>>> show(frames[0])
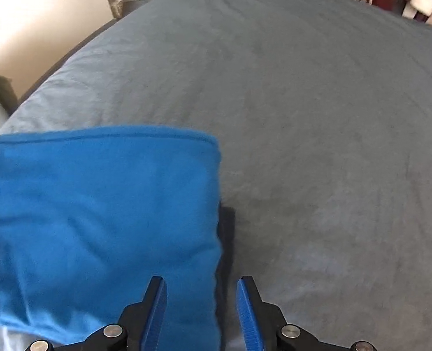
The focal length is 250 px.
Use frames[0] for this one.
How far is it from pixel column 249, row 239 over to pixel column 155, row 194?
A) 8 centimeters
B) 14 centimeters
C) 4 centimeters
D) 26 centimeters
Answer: B
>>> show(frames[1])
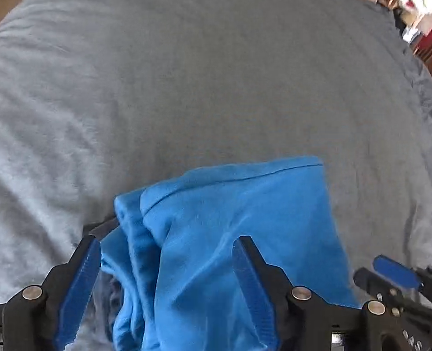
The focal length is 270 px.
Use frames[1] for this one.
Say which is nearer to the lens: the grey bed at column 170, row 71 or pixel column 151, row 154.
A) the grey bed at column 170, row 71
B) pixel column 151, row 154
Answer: B
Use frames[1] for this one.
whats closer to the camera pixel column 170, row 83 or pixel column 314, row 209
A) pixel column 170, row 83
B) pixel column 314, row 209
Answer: B
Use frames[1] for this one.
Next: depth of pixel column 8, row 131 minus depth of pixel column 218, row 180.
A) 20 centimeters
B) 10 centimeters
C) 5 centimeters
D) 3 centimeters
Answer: B
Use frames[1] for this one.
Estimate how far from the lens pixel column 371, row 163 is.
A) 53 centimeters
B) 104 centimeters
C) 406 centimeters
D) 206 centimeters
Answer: A
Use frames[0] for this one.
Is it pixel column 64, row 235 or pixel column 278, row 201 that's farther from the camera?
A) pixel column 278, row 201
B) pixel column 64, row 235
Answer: A
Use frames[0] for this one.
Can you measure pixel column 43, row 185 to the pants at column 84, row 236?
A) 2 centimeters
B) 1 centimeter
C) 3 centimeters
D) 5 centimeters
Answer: D
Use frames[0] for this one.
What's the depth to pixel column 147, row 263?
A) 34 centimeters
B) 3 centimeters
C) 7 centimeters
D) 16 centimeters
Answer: D
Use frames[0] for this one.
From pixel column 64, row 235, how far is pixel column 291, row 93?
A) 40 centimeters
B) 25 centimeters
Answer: A
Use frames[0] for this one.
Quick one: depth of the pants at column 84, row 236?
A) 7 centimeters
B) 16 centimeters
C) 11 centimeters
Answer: B
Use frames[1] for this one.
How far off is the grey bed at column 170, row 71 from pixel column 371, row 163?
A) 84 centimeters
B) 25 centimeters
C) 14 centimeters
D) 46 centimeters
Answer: D
